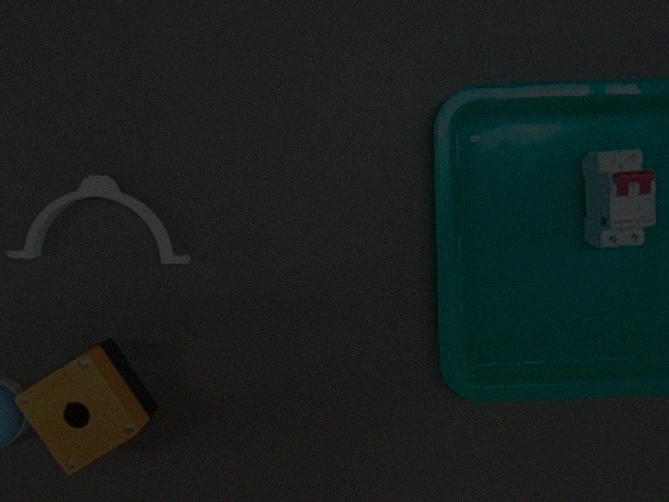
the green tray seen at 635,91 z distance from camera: 57.4 cm
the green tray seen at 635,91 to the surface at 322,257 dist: 29.1 cm
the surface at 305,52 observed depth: 60.5 cm
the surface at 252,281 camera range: 62.4 cm
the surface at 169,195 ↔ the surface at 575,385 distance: 38.1 cm
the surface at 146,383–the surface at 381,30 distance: 36.6 cm
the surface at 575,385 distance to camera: 59.3 cm
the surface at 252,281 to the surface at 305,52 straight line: 19.9 cm
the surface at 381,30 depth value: 60.1 cm
